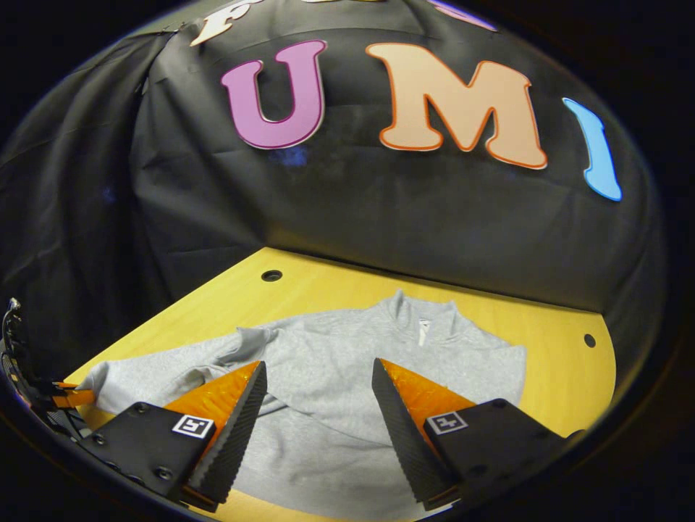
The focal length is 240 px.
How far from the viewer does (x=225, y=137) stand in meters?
0.484

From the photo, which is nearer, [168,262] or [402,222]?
[402,222]

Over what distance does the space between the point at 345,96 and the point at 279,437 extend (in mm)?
674

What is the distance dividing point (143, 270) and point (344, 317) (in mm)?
756

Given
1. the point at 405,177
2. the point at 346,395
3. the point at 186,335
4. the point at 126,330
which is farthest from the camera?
the point at 126,330

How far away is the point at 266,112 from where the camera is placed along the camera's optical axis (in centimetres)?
43.1

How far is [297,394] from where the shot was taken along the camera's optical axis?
25.5cm

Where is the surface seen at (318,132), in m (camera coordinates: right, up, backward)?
(-0.055, 0.321, -0.438)

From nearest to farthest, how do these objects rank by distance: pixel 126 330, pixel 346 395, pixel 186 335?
1. pixel 346 395
2. pixel 186 335
3. pixel 126 330

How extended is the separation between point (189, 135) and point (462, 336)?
874 mm

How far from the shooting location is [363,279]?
21.88 inches

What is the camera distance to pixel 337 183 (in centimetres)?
49.3

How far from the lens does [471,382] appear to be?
0.860 ft

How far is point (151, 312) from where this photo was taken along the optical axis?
2.160 feet

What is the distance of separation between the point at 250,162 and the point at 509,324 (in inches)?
29.73

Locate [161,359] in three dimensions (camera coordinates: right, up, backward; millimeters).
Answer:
(-305, -188, -264)

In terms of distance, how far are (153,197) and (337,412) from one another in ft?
2.658

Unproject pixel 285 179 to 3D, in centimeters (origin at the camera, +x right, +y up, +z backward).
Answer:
(-14.4, 22.4, -51.7)

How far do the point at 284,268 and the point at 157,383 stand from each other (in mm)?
438

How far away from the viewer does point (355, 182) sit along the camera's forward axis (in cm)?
48.3

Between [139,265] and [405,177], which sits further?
[139,265]

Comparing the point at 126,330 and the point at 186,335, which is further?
the point at 126,330

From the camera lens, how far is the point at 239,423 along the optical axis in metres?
0.071
